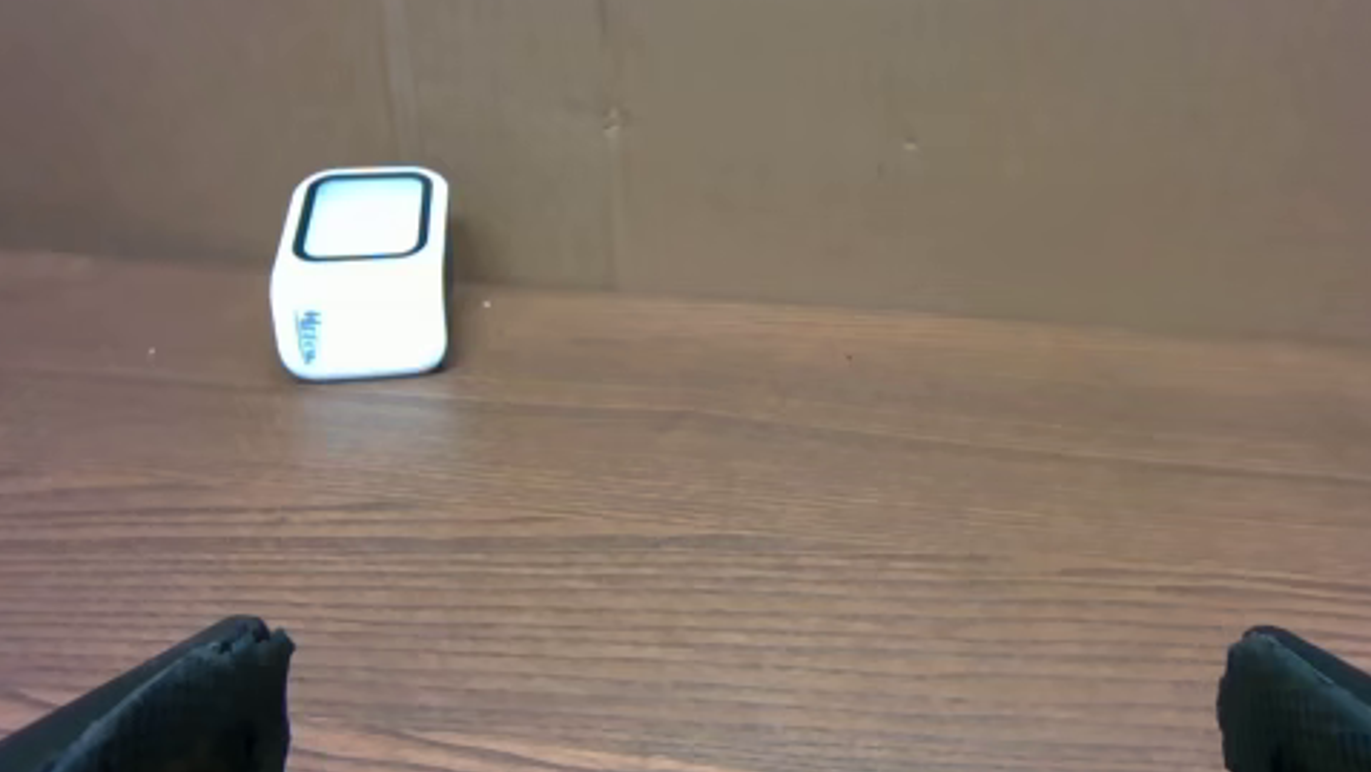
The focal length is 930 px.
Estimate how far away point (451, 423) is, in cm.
48.6
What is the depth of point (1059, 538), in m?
0.415
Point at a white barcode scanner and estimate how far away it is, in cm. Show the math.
Location: (362, 251)
Endpoints: (273, 274), (443, 274)
Size in the image = 443 − 273 = 170 px
True size ≈ 8.8 cm
Depth = focal length × true size / size in the image = 930 × 8.8 / 170 = 48.1 cm
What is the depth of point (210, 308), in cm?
60.5
